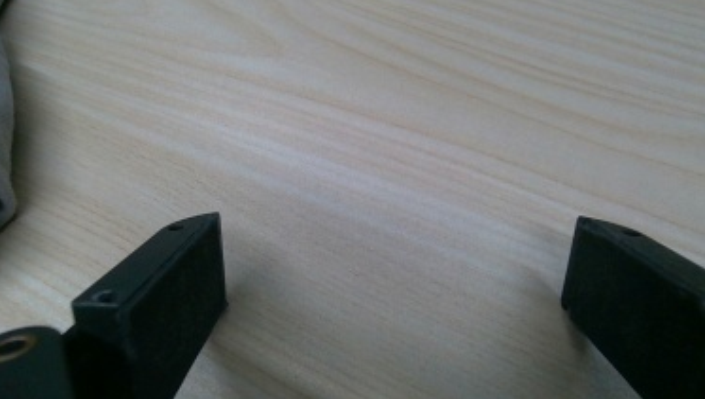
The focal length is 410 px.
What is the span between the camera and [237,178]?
0.12 metres

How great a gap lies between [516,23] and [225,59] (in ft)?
0.35

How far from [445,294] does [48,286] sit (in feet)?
0.34

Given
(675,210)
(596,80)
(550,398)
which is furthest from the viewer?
(596,80)

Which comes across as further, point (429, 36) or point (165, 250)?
point (429, 36)

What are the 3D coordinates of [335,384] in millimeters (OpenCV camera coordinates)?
(-4, 43, 95)

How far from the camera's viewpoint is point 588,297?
0.263 feet

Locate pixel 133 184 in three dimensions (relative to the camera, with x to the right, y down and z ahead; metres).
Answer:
(-0.064, -0.004, 0.119)

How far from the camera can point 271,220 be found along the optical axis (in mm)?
113

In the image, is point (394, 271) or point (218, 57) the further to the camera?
point (218, 57)

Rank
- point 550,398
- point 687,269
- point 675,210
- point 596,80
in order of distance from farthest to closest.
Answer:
point 596,80, point 675,210, point 550,398, point 687,269

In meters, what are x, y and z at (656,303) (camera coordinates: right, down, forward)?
(0.048, 0.017, 0.064)

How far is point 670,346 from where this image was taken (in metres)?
0.06

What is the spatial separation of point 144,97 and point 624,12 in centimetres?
17.5

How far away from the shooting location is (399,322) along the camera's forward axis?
100 mm

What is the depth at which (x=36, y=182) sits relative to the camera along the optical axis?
0.12 metres

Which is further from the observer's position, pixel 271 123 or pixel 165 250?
pixel 271 123

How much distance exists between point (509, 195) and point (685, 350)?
0.06 metres

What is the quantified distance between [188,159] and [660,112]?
0.15 meters

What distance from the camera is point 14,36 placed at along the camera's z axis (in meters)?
0.15

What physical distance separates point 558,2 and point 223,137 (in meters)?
0.13

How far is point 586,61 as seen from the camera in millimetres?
141

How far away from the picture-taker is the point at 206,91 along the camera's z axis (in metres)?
0.14
